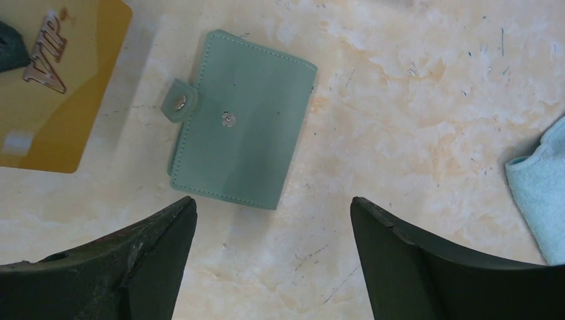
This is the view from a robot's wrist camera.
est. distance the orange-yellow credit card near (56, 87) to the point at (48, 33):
2.1 centimeters
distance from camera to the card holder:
18.8 centimeters
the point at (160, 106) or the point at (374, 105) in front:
the point at (160, 106)
